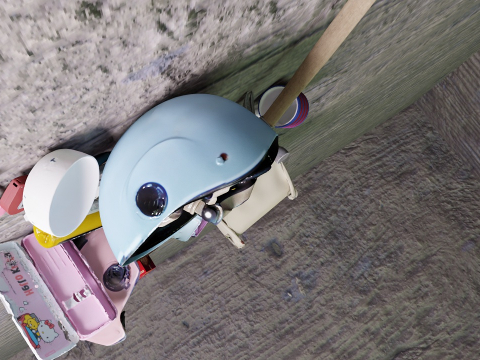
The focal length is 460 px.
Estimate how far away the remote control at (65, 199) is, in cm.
70.9
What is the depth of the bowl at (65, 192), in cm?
54.7
